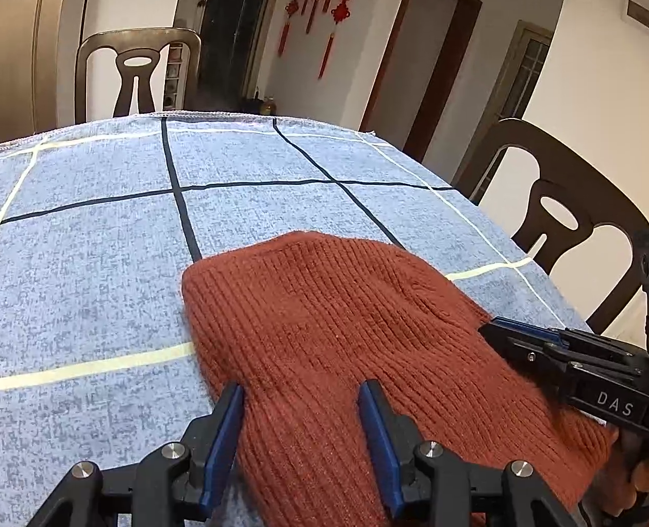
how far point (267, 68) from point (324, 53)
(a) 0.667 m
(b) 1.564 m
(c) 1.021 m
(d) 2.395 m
(c)
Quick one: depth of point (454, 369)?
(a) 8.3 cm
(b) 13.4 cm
(b)
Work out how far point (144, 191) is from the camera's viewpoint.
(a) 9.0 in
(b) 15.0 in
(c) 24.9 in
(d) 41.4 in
(a)
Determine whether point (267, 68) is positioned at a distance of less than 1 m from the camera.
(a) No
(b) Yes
(a)
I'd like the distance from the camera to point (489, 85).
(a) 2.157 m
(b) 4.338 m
(a)
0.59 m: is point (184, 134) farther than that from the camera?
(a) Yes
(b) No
(b)
